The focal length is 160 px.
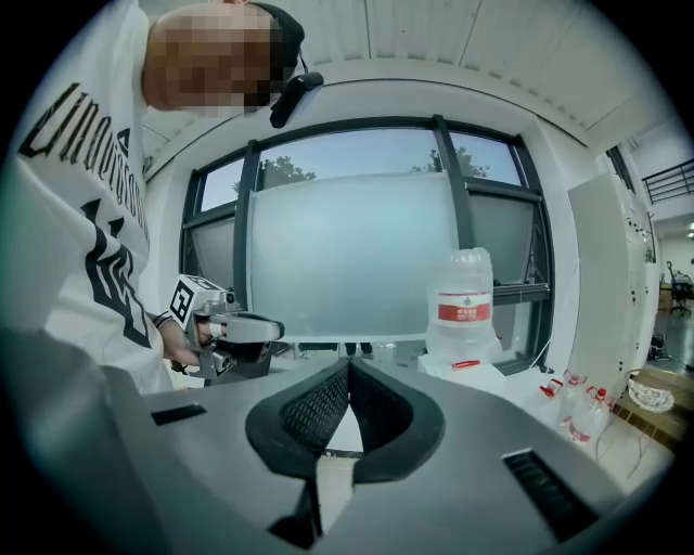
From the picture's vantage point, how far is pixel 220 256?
1.323 metres

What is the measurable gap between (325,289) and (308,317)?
257 millimetres

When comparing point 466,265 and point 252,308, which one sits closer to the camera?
point 466,265

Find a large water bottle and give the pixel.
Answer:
(465, 306)

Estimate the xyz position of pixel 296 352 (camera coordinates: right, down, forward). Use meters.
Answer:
(-0.434, 0.647, 1.263)

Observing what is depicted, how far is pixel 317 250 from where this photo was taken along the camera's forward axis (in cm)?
122.2

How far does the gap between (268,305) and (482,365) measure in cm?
142.8

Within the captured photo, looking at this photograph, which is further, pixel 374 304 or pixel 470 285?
pixel 374 304

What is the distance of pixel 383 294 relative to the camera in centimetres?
117.5

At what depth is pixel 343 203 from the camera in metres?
1.196

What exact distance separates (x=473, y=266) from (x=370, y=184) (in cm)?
98.1

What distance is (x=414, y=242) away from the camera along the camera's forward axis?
114.6 cm

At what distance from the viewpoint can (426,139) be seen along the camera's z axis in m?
1.123

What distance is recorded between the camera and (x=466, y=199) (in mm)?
1019

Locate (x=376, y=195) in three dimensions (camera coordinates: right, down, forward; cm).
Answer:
(21.6, -61.2, 116.5)

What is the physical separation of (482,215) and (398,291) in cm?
92.2

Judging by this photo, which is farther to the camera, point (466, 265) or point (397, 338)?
point (397, 338)

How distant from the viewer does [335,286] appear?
47.56 inches
